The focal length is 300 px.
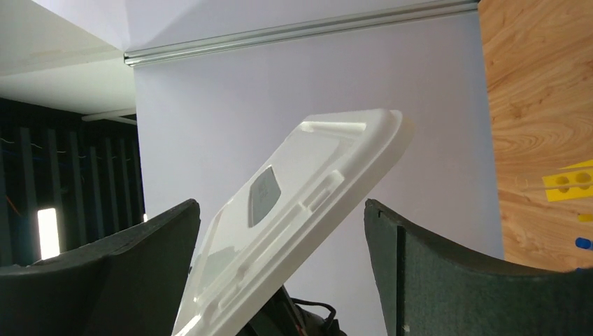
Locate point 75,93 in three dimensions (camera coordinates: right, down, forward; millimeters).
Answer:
(-1047, -349, 1425)

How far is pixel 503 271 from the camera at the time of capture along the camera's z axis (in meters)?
0.06

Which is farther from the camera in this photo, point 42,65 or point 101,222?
point 101,222

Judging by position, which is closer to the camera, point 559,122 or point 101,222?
point 559,122

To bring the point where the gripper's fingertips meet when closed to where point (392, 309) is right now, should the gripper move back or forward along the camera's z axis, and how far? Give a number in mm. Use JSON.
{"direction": "back", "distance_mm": 43}

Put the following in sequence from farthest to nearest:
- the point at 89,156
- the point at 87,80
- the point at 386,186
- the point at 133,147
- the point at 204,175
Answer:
the point at 133,147, the point at 89,156, the point at 87,80, the point at 204,175, the point at 386,186

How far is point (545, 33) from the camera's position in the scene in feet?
1.61

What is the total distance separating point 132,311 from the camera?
3.40 inches

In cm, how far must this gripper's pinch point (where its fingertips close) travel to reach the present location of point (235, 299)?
6.3

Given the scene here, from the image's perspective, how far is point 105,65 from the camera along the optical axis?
114.7cm

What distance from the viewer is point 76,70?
1.17 m

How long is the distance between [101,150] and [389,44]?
193.0 cm

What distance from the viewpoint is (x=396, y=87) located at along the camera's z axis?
77.1cm

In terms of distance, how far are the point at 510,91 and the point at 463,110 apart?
0.461 feet

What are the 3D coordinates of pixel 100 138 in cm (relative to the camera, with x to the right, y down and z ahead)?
(-127.0, -18.4, 195.8)

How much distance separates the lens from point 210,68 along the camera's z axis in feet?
2.78

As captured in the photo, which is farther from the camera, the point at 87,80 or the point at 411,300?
the point at 87,80

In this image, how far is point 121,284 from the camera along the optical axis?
81mm

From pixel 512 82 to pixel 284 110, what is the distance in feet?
1.69

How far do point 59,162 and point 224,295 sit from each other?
198.4 centimetres

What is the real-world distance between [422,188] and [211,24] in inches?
26.58

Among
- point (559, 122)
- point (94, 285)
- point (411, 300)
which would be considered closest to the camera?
point (94, 285)

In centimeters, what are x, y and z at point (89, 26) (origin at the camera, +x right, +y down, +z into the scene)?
(-48.6, -33.1, 70.7)

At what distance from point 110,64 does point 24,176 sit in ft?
2.77

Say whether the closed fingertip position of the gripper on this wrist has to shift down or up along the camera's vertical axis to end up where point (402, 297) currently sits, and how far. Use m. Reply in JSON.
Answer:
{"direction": "down", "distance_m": 0.023}

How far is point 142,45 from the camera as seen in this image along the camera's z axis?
0.83 meters

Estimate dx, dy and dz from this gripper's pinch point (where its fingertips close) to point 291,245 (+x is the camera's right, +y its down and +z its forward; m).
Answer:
(0.004, 0.024, 0.018)
